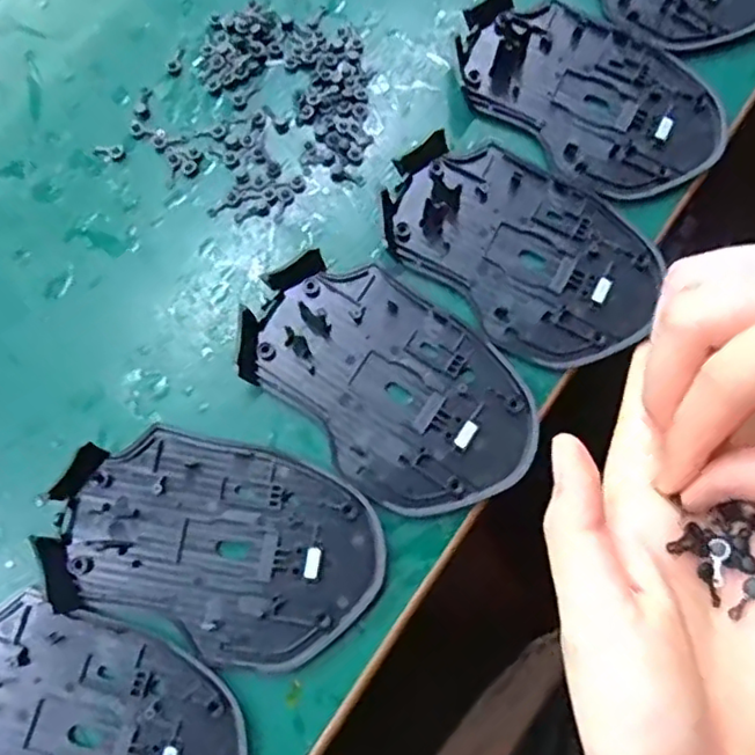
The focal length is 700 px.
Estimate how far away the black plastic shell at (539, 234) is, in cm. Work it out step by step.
Edges: (380, 192), (649, 326)
Actual span ≈ 12.0 cm
Span in the image = √((649 − 380)² + (326 − 192)²) = 301 px
Depth = focal length × actual span ÷ span in the image = 700 × 12.0 ÷ 301 = 27.9 cm
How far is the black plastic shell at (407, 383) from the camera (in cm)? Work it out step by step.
Edges: (275, 270), (503, 491)
Actual span ≈ 11.9 cm
Span in the image = √((503 − 275)² + (491 − 270)²) = 318 px
Depth = focal length × actual span ÷ span in the image = 700 × 11.9 ÷ 318 = 26.2 cm
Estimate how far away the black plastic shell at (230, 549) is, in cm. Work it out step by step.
Edges: (51, 490), (372, 603)
Actual span ≈ 12.1 cm
Span in the image = √((372 − 51)² + (603 − 490)²) = 340 px
Depth = focal length × actual span ÷ span in the image = 700 × 12.1 ÷ 340 = 24.9 cm
